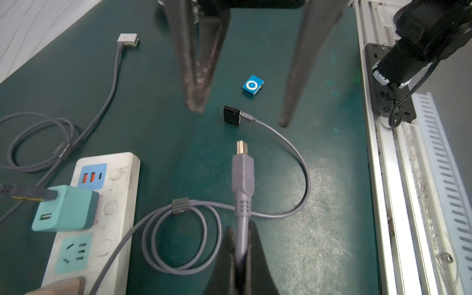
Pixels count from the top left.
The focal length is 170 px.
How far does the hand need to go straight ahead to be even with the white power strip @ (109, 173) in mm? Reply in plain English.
123mm in the pointing direction.
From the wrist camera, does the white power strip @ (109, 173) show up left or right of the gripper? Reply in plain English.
I'd say left.
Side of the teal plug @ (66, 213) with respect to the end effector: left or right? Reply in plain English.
Looks like left.
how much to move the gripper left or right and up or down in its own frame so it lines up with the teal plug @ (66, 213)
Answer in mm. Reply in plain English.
It's 171mm to the left and 49mm down in the gripper's frame.
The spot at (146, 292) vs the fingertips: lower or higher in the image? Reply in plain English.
The spot at (146, 292) is lower in the image.
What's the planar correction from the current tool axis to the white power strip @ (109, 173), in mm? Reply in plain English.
It's 171mm to the left and 51mm down.
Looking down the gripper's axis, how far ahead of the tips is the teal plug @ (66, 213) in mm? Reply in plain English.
Roughly 58mm.
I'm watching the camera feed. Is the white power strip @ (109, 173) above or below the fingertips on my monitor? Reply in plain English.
In the picture, the white power strip @ (109, 173) is above the fingertips.
